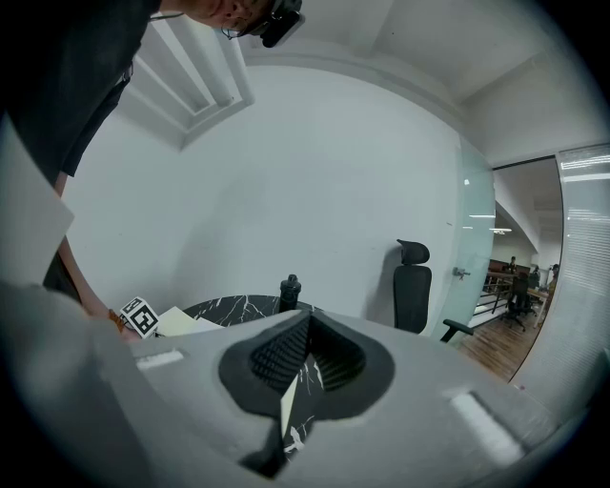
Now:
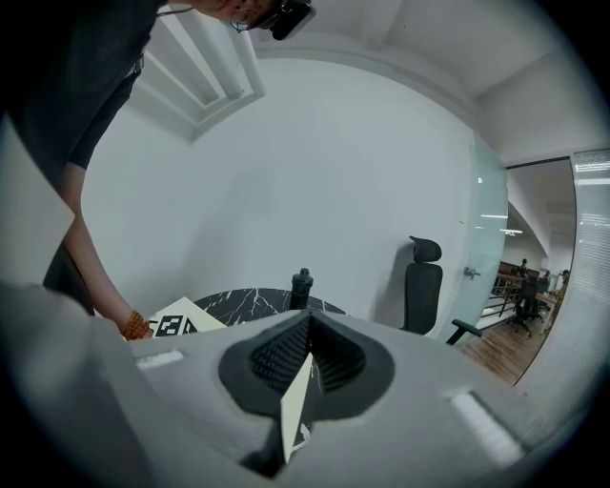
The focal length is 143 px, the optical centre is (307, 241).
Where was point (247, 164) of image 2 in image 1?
[236, 171]
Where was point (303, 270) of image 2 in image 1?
[291, 276]
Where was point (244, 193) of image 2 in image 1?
[233, 201]
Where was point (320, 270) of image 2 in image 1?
[309, 274]
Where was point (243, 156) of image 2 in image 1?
[232, 164]
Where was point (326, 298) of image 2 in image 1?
[315, 304]
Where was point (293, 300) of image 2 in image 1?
[281, 306]
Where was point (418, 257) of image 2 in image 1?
[406, 260]
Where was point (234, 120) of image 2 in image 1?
[224, 127]
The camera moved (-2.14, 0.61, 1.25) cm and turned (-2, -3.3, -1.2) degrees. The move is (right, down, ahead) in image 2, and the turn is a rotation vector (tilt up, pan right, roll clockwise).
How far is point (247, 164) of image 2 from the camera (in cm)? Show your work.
In image 1: (236, 171)
Lens distortion: too large to triangulate
Estimated depth ≈ 88.1 cm
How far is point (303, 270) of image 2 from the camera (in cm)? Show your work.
In image 1: (291, 276)
Lens distortion: small
Corrected for the turn = (291, 276) rotated by (2, 3.3, 1.2) degrees = (299, 270)
Disparity in x = 299 − 303 = -4 px, too small to triangulate
Estimated depth ≈ 60.6 cm
